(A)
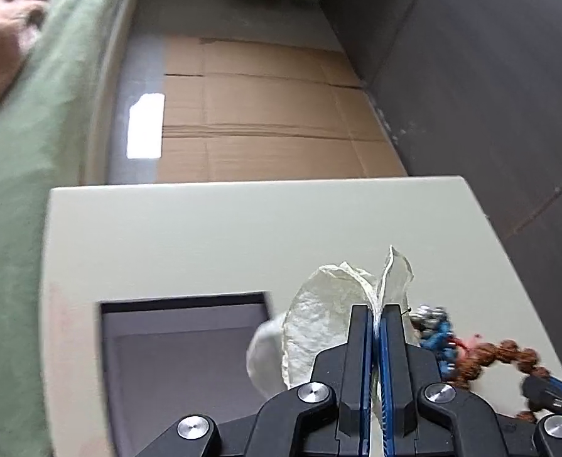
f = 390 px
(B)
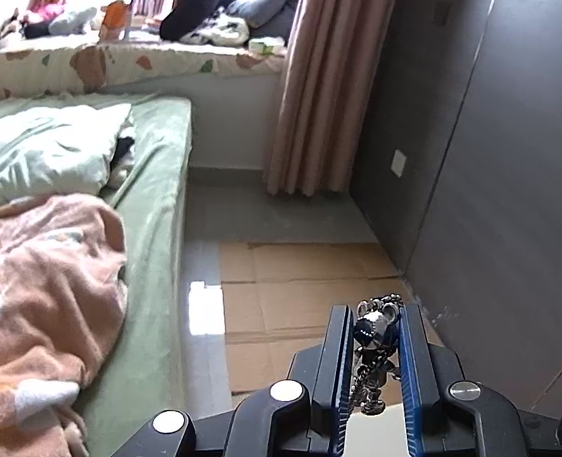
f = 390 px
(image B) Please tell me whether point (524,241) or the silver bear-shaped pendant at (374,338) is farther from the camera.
point (524,241)
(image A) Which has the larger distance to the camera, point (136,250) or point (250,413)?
point (136,250)
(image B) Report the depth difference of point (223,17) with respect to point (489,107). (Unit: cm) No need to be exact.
approximately 84 cm
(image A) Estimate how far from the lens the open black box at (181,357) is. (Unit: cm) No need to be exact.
approximately 25 cm
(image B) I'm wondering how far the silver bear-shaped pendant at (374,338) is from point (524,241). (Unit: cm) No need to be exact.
approximately 89 cm
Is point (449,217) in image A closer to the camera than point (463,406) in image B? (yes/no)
no
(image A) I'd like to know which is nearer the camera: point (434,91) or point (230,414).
point (230,414)
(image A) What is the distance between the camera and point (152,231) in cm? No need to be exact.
approximately 30 cm
